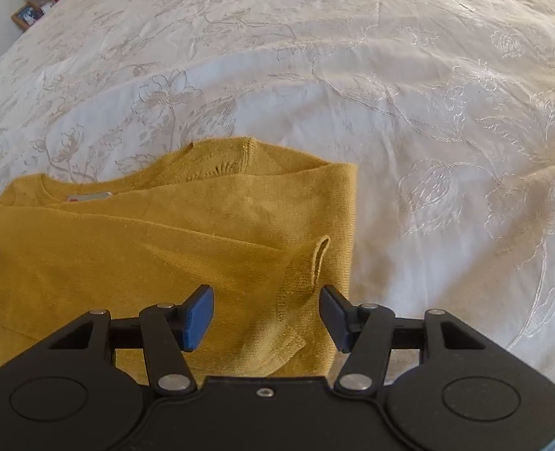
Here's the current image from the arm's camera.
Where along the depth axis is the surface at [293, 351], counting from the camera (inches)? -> 6.1
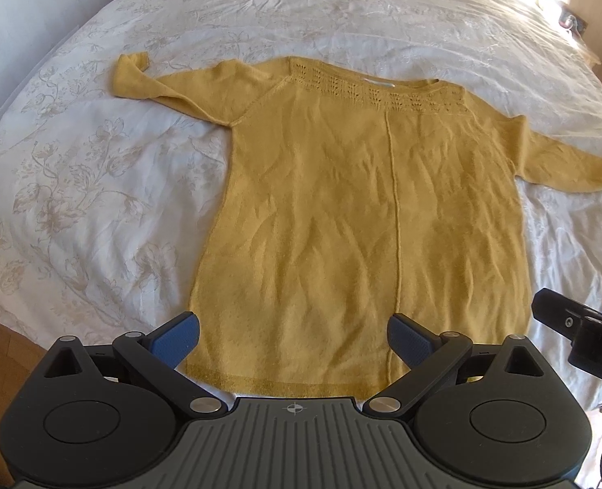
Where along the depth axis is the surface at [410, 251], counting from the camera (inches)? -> 12.4
